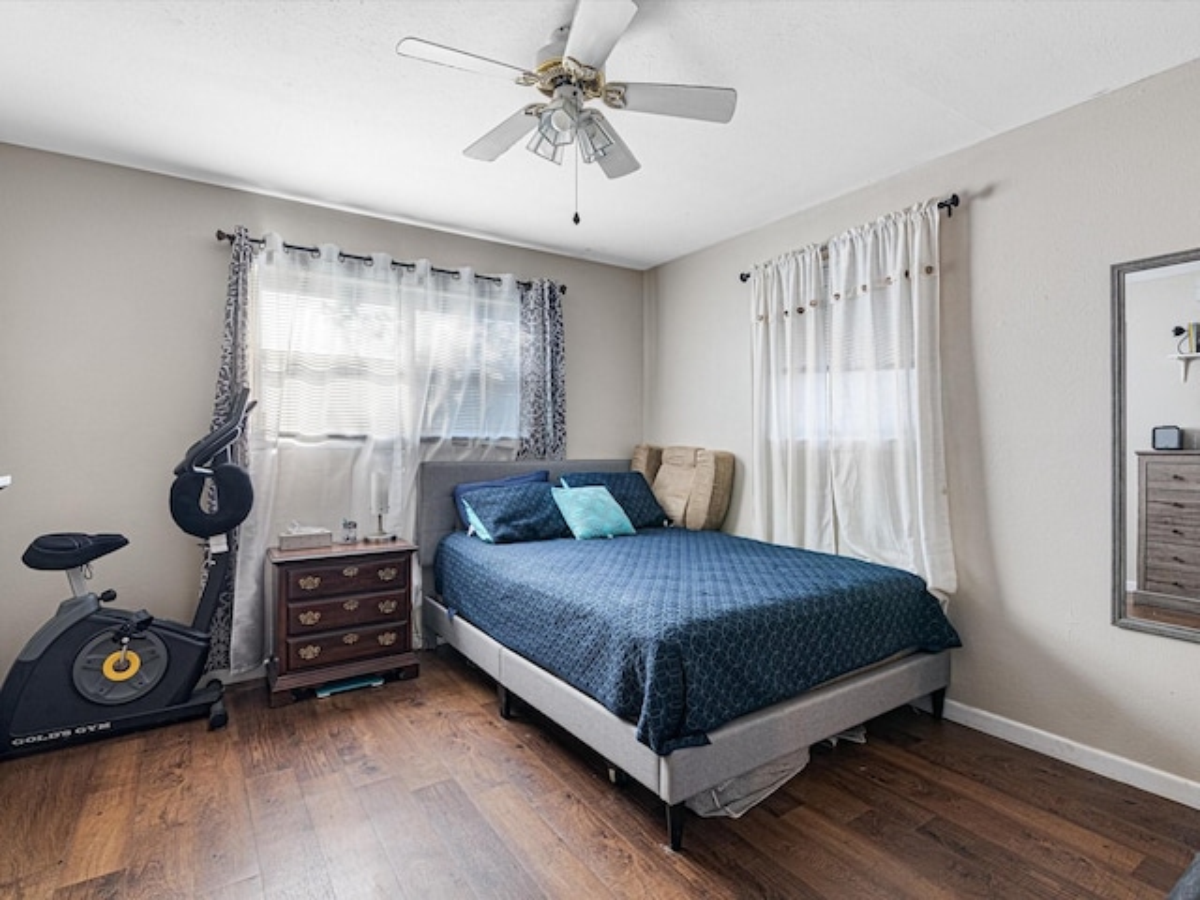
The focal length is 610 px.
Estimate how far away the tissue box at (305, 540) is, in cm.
316.4
